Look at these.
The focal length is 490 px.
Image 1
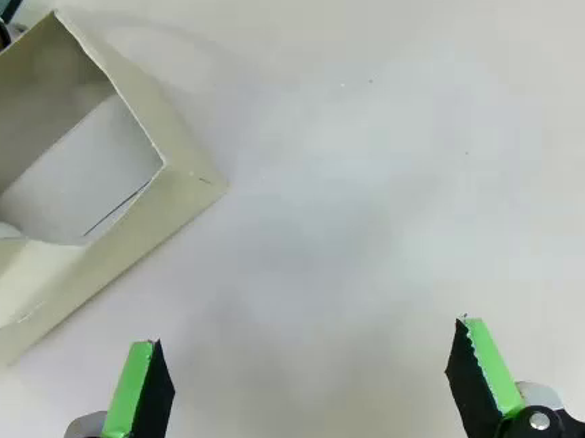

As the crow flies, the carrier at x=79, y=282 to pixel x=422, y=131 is 18cm.
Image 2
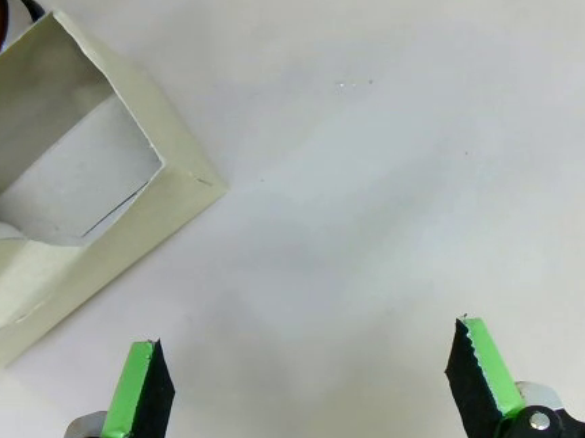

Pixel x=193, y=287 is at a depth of 24cm.
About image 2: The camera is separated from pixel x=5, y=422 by 25cm.
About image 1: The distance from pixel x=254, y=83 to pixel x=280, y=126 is 3cm.
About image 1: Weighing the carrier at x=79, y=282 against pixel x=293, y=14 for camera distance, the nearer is the carrier at x=79, y=282.
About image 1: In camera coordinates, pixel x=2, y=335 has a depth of 20cm.
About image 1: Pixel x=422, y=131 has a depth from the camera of 24cm.
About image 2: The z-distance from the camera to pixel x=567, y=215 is 22cm.
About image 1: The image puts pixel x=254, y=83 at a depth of 25cm.
